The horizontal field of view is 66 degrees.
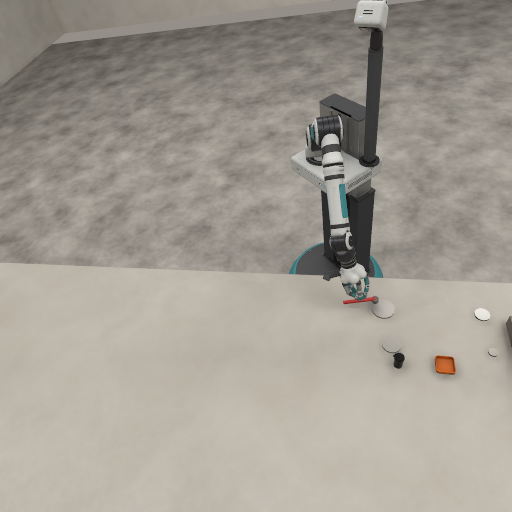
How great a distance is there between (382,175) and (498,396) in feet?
8.057

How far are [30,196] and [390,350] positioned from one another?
13.303ft

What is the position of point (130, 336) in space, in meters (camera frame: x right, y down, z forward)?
(-0.554, 0.355, 1.749)

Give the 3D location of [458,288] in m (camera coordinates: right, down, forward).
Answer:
(0.836, 0.134, 1.637)

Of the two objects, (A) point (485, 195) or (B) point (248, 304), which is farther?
(A) point (485, 195)

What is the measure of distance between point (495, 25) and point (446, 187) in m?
3.281

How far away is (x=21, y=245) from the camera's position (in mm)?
3658

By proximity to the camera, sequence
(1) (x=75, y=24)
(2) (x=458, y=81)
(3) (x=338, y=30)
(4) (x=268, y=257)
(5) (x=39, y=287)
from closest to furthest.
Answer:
(5) (x=39, y=287)
(4) (x=268, y=257)
(2) (x=458, y=81)
(3) (x=338, y=30)
(1) (x=75, y=24)

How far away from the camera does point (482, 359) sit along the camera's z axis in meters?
1.429

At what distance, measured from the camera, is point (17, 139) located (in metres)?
5.104

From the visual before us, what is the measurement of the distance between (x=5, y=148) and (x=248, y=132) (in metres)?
3.152

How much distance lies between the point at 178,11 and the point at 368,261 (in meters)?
6.799

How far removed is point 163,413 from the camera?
58.75 inches

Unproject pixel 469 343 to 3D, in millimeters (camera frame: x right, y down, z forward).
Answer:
(795, 326, 1476)

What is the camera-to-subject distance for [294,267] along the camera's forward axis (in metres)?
2.621

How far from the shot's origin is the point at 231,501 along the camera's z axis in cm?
126.4

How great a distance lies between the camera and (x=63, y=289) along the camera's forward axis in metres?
2.007

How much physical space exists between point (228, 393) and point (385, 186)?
2489mm

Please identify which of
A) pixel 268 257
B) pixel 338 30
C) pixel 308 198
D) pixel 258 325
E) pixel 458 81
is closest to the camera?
pixel 258 325

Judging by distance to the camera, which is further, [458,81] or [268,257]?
[458,81]

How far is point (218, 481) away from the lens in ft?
4.292

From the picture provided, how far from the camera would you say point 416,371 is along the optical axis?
4.724 ft

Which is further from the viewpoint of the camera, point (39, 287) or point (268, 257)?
point (268, 257)
